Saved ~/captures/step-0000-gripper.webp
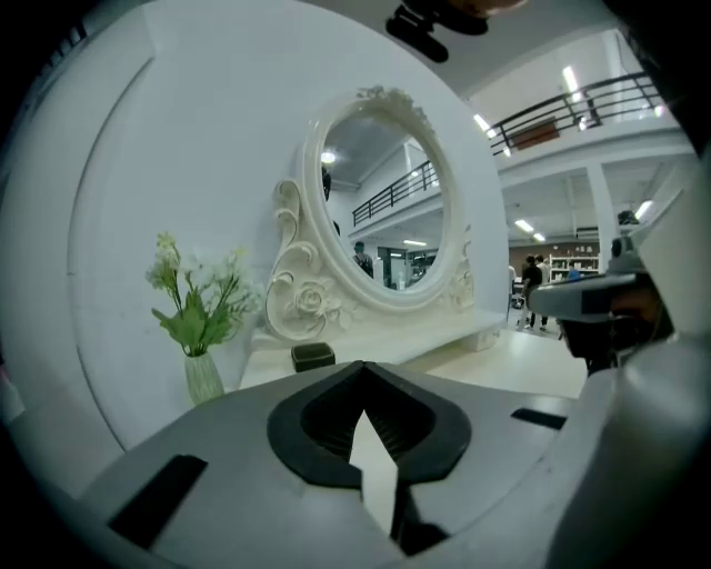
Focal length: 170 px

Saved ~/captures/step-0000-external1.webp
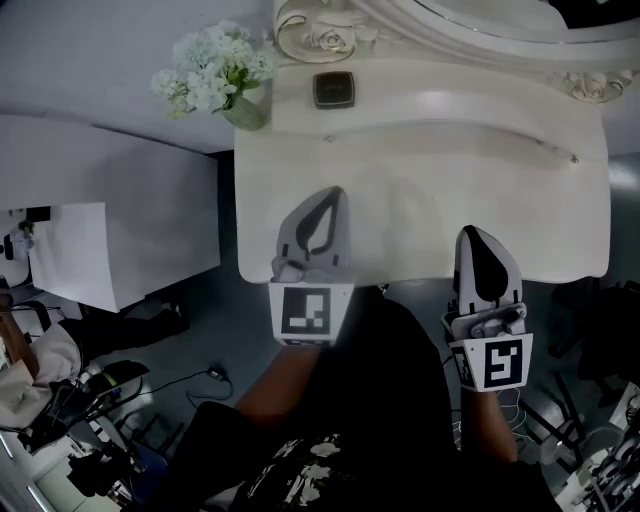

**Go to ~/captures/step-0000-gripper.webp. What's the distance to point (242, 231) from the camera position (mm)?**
289

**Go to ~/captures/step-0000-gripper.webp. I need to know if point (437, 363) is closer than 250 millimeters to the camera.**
No

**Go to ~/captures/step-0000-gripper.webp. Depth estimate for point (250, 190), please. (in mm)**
288

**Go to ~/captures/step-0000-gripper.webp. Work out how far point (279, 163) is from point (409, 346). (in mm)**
476

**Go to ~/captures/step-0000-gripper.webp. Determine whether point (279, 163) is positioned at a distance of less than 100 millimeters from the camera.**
No

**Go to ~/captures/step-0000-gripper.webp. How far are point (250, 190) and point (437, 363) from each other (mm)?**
591

